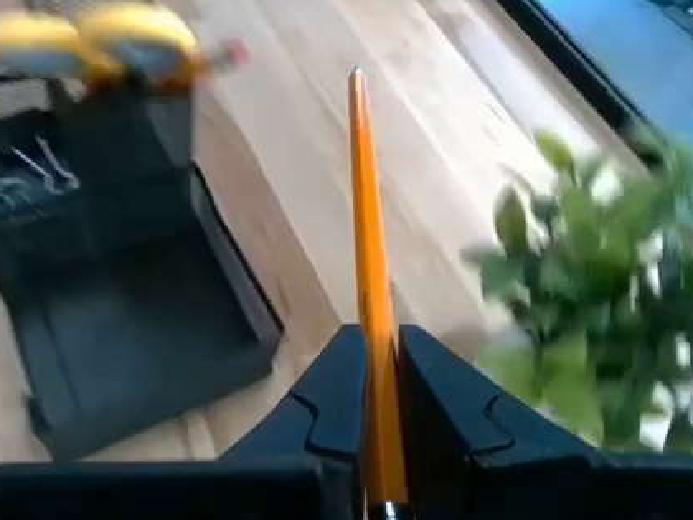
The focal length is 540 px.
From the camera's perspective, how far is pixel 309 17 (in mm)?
448

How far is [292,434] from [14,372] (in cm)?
23.5

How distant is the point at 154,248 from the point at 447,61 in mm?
309

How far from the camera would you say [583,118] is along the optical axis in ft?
1.557

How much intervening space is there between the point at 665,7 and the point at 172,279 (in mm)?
3365

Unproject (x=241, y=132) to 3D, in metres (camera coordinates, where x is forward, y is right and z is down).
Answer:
(0.359, -0.071, -0.086)

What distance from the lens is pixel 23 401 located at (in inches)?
9.29

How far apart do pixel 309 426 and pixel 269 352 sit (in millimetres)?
218

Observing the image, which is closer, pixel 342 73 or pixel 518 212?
pixel 518 212

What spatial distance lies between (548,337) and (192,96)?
0.179 m

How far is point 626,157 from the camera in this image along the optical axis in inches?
18.10

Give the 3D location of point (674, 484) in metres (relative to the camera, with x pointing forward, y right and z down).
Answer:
(0.035, 0.021, 0.015)

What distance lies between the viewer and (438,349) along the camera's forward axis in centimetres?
9.2

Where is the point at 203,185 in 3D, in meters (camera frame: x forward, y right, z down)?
(0.324, -0.088, -0.046)

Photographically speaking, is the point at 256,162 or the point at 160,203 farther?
the point at 256,162

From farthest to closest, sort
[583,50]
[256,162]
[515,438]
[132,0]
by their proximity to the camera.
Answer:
[583,50] > [132,0] > [256,162] > [515,438]

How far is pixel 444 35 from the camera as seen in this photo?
487 mm

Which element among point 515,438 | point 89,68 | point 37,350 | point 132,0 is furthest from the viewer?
point 132,0

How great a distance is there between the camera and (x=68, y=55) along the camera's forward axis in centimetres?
17.8

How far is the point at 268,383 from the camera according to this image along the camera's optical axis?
0.272 m

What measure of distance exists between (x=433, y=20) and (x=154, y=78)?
357 millimetres

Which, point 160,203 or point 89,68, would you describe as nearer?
point 89,68

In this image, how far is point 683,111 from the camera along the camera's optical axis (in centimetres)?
229.2
